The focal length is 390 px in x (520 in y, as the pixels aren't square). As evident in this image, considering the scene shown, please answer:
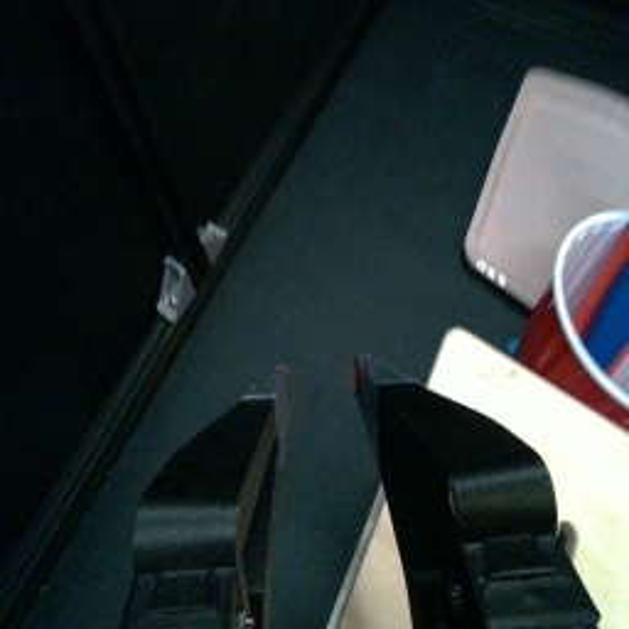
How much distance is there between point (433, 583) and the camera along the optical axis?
9.4cm

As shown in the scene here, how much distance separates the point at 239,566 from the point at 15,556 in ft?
1.117

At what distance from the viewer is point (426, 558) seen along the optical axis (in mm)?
100

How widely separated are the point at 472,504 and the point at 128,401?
0.340 m

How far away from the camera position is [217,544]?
0.227 feet

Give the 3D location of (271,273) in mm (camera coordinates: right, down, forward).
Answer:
(-45, -33, 406)

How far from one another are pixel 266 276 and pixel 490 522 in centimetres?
34.9

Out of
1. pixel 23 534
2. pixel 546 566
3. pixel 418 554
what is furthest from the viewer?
pixel 23 534

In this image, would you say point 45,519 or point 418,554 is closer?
point 418,554

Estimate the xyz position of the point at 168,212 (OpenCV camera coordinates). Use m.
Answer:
(-0.128, -0.068, 0.335)

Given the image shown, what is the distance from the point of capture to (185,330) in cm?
37.9

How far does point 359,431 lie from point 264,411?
24.5 centimetres

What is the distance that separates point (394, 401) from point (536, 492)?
4.0 cm

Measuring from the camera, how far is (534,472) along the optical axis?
0.073 meters

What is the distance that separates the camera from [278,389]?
12.4cm

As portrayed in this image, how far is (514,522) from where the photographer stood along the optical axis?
72 millimetres

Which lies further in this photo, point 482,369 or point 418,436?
point 482,369

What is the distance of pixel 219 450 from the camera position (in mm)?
87

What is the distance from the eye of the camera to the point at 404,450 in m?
0.098

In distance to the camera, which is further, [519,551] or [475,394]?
[475,394]

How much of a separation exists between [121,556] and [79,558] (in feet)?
0.113

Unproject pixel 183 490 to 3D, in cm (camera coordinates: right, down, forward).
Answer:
(-2.5, 2.5, 7.4)

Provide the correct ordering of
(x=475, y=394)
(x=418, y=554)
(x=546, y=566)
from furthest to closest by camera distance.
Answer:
(x=475, y=394) → (x=418, y=554) → (x=546, y=566)
